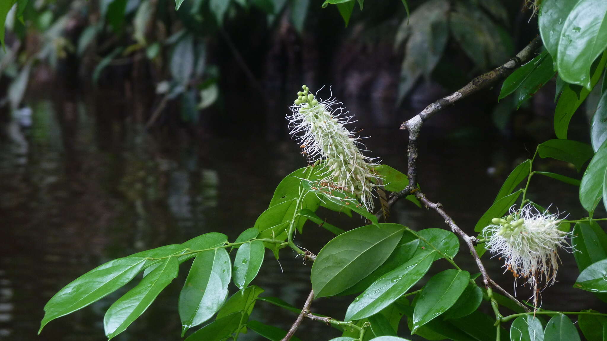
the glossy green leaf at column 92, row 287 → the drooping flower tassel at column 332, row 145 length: 21 centimetres.
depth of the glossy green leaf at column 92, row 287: 57 centimetres.
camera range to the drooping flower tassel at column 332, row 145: 65 centimetres.
